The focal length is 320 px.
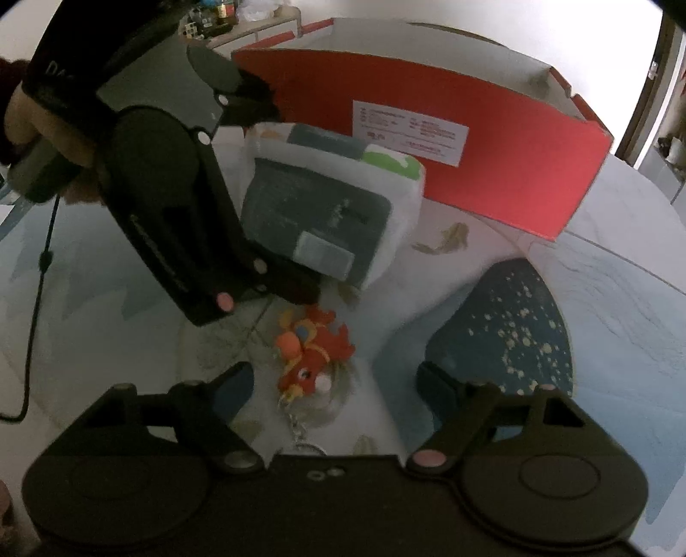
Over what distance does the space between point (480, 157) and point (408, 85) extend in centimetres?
6.8

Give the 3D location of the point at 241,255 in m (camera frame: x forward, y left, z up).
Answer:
(0.121, 0.037, 0.015)

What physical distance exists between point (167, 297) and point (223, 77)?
0.142 metres

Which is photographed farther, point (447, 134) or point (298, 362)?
point (447, 134)

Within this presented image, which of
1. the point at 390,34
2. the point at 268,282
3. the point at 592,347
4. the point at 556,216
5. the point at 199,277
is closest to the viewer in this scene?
the point at 199,277

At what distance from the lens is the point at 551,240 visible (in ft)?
0.713

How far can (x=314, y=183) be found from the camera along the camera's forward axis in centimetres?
16.6

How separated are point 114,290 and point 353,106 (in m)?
0.215

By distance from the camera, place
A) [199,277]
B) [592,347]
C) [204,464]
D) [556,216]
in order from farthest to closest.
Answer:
[556,216]
[592,347]
[199,277]
[204,464]

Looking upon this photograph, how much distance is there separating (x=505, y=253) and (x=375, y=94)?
0.145 meters

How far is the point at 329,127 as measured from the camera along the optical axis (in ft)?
0.708

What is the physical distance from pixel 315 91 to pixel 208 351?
7.29 inches

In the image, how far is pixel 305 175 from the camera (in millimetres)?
167

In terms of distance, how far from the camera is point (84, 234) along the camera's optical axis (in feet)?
0.747

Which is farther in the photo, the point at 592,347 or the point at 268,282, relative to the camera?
the point at 592,347

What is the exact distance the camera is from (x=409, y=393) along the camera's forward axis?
156 millimetres

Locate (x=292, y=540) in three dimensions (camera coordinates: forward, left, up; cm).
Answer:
(3.6, 0.6, -3.7)

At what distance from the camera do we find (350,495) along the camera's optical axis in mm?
47

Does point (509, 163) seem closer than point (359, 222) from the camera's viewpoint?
No

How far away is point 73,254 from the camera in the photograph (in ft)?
0.701

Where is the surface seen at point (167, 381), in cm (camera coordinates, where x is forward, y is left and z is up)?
(15.8, 9.5, -5.0)

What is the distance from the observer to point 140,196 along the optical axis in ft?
0.284

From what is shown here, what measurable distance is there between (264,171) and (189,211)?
8.7cm
